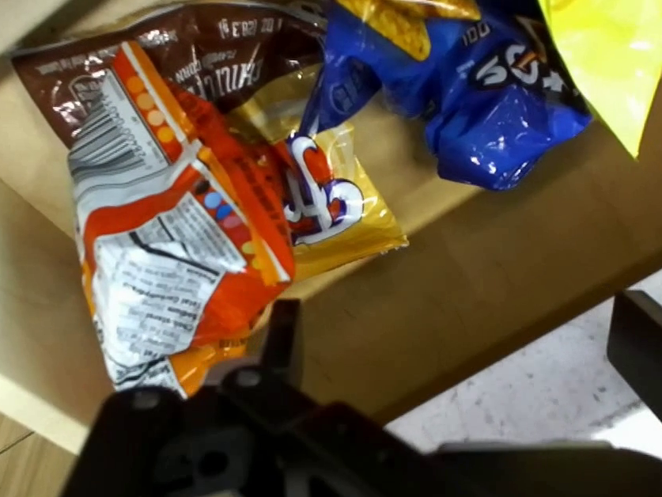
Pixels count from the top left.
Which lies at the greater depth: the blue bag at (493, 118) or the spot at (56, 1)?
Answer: I think the blue bag at (493, 118).
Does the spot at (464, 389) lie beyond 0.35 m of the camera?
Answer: no
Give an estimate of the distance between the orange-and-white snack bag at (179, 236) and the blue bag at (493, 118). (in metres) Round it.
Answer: Around 0.11 m, point to point.
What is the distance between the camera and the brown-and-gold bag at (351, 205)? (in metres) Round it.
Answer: It's roughly 0.24 m from the lens.
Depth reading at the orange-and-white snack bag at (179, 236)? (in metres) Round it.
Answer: About 0.17 m.
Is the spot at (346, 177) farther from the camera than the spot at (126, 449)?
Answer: yes
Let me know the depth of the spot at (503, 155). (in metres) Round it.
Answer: Depth: 0.21 m.
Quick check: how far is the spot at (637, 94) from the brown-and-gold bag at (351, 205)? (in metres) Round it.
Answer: Somewhere around 0.11 m.
